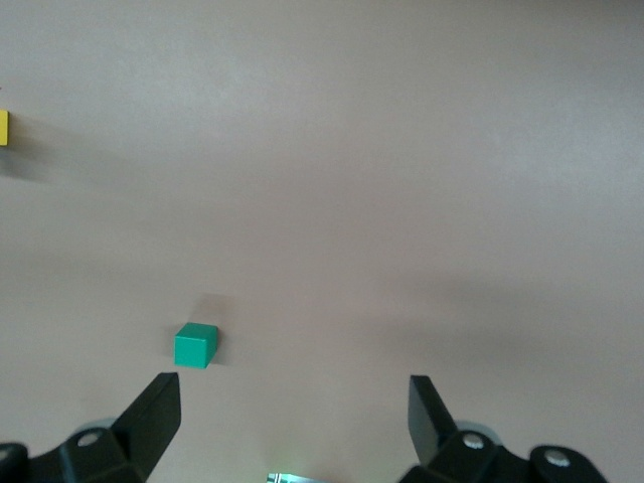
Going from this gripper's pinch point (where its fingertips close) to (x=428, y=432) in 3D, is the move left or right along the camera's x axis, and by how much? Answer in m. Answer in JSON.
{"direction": "right", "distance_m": 0.043}

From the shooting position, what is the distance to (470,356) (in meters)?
0.614

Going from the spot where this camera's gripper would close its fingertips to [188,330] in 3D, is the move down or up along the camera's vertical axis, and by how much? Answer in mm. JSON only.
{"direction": "down", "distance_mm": 73}

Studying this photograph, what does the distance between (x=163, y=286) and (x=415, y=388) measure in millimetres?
546

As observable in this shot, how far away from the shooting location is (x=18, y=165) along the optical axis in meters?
0.572

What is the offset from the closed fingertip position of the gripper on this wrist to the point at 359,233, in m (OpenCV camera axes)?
(0.063, -0.073, 0.415)

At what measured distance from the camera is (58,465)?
10.1 centimetres

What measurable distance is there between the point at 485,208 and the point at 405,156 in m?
0.141

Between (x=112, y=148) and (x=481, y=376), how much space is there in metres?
0.665

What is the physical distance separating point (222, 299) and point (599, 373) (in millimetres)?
609

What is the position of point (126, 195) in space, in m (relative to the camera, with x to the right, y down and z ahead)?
(-0.295, -0.071, 0.577)

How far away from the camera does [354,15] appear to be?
51.4 cm

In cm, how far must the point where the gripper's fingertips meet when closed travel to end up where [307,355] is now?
47.6

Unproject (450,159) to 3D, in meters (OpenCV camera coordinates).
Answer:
(0.178, -0.119, 0.552)

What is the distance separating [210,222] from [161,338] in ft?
0.690

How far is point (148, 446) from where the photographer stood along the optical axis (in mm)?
122

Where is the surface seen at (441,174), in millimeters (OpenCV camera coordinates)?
(167, -98, 557)

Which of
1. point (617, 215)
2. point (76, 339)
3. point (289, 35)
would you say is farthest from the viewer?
point (76, 339)

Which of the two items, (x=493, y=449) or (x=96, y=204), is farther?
(x=96, y=204)

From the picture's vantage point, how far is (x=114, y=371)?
64.0 cm

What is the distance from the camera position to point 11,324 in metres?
0.628

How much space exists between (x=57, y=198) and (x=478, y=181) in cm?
62.3

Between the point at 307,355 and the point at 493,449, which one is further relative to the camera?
the point at 307,355

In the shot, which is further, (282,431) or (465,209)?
(282,431)

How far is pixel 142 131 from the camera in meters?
0.556

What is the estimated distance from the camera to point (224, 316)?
24.12 inches

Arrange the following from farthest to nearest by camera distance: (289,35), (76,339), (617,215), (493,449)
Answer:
(76,339), (617,215), (289,35), (493,449)
